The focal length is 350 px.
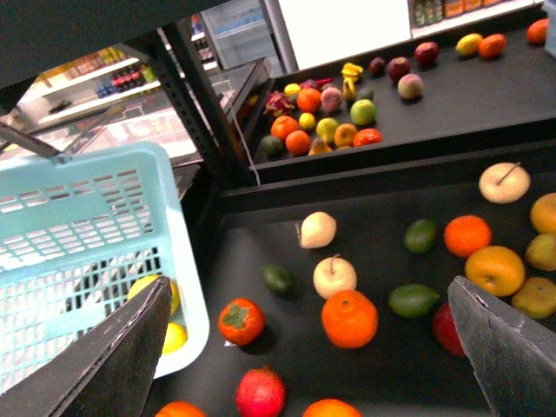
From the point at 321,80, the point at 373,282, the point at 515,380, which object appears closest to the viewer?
the point at 515,380

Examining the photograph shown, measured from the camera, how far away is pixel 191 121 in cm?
82.9

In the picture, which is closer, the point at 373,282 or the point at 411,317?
the point at 411,317

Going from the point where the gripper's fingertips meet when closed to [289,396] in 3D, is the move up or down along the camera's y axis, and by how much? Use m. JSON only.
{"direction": "down", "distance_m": 0.290}

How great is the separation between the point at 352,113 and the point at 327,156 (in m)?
0.313

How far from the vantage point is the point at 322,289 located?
2.173ft

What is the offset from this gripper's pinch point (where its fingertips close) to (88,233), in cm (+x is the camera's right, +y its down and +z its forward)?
(-28.6, 0.8, 40.6)

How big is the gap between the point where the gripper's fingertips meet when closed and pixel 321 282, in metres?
0.583

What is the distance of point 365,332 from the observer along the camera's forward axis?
56.7cm

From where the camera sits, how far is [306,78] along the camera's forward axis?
165.4cm

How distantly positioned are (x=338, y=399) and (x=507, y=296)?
13.27 inches

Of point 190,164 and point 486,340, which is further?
point 190,164

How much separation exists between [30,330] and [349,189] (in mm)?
719

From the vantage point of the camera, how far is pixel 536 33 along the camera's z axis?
1.266 meters

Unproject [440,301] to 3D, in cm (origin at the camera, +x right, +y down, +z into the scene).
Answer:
(29.9, 16.1, 62.7)

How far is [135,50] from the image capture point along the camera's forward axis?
68.9cm

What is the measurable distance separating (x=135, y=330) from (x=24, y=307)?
527mm

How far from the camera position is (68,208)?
467 mm

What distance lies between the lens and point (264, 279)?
73.8 cm

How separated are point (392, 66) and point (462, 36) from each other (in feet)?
1.280

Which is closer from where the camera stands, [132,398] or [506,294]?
[132,398]

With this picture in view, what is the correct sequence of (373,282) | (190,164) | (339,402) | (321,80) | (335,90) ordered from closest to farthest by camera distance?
(339,402)
(373,282)
(190,164)
(335,90)
(321,80)

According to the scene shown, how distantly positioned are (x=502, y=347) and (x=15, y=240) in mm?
581

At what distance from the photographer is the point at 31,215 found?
46.1 centimetres

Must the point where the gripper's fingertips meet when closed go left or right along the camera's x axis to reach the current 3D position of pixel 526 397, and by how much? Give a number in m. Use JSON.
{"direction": "right", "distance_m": 0.045}

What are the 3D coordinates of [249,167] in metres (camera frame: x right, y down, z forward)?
(-0.082, -0.137, 1.044)

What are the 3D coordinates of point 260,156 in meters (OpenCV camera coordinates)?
(-0.060, -0.198, 1.232)
